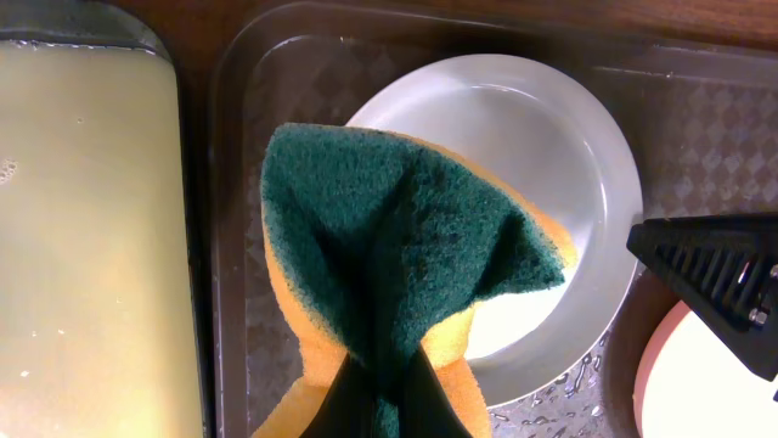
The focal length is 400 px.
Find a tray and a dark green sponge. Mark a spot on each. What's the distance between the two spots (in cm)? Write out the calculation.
Tray: pixel (687, 93), depth ≈ 23.4 cm
Dark green sponge: pixel (404, 241), depth ≈ 8.5 cm
Offset across the image ≈ 19.3 cm
Depth offset = 23.4 - 8.5 = 14.9 cm
Distance = √(offset across the image² + depth offset²) = √(19.3² + 14.9²) = 24.4 cm
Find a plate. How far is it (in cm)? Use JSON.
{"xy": [492, 105], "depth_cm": 21.1}
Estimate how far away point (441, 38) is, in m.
0.201
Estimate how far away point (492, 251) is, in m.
0.089
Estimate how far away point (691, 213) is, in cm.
24.8
